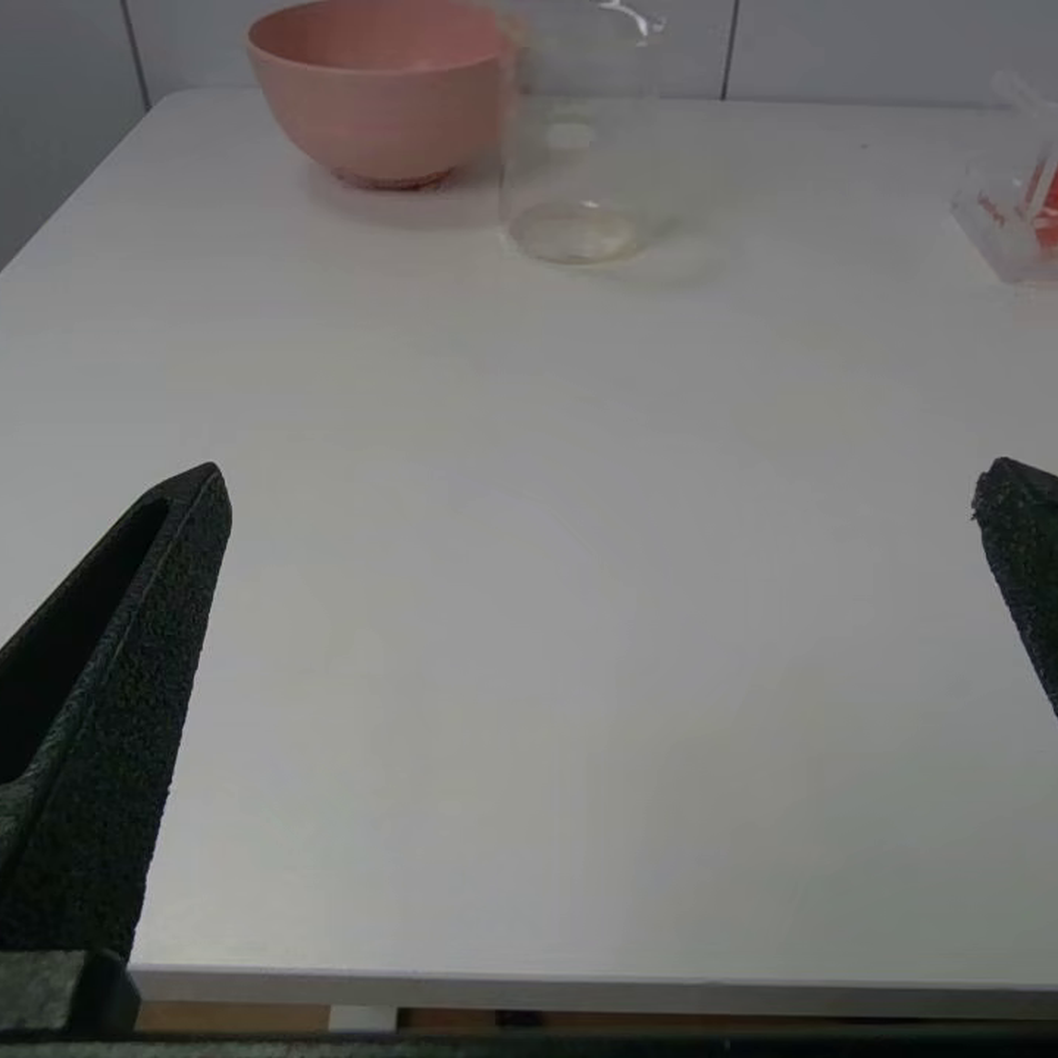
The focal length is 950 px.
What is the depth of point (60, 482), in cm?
34.4
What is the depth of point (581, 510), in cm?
33.7
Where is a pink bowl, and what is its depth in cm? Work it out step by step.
Pixel: (337, 83)
Edges: (265, 94), (501, 94)
Apparent span = 501 − 265 = 236 px
Physical span ≈ 12.0 cm
Distance = focal length × physical span ÷ apparent span = 950 × 12.0 ÷ 236 = 48.3 cm
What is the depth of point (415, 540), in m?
0.324
